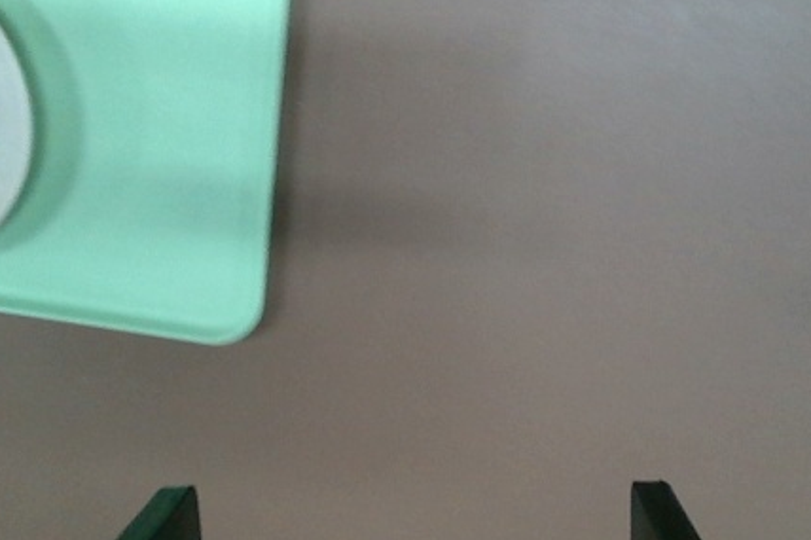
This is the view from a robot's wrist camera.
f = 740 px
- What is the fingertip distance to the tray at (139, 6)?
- About 14.7 inches.
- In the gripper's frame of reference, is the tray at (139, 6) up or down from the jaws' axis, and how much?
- Up: 6.2 inches.
